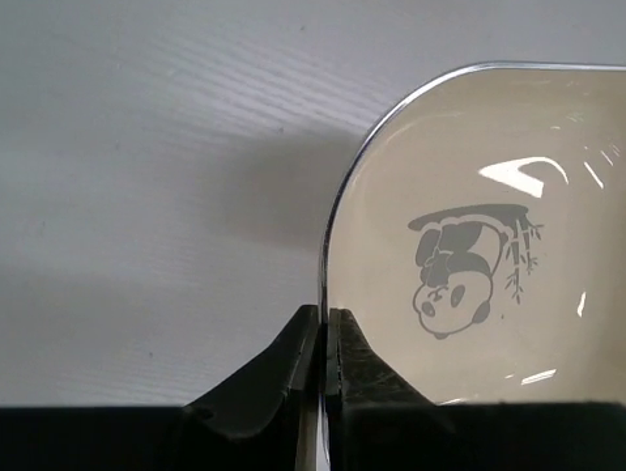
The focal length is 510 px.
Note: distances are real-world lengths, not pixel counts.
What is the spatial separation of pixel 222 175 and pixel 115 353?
95 mm

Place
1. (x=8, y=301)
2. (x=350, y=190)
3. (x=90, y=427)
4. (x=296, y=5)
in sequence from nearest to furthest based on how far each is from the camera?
(x=90, y=427) → (x=350, y=190) → (x=8, y=301) → (x=296, y=5)

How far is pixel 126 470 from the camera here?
31 mm

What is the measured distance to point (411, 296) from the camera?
0.619 feet

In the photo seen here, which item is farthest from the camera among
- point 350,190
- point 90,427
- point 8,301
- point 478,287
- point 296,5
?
point 296,5

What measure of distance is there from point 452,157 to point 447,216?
0.84 inches

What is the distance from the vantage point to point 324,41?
0.248 meters

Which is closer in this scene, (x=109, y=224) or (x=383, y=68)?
(x=109, y=224)

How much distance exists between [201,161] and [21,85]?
7.5cm

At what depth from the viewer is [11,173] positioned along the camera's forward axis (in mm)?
216

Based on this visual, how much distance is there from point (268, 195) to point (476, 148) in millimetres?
107

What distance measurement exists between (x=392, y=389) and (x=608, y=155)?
153 mm

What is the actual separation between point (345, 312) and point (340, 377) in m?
0.047

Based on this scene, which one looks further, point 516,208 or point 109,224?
point 109,224

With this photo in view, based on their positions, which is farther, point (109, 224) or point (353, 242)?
point (109, 224)

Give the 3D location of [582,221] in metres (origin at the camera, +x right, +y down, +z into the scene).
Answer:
(0.106, -0.005, 0.195)

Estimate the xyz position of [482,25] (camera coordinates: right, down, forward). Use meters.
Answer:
(0.091, -0.112, 0.273)

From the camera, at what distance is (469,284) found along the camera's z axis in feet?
0.635

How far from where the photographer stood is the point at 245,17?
23.6 centimetres

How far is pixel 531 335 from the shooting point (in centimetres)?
20.4

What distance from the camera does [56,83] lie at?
217mm

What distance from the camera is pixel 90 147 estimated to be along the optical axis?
0.223 meters

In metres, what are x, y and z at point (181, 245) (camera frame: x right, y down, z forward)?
(-0.060, 0.005, 0.240)
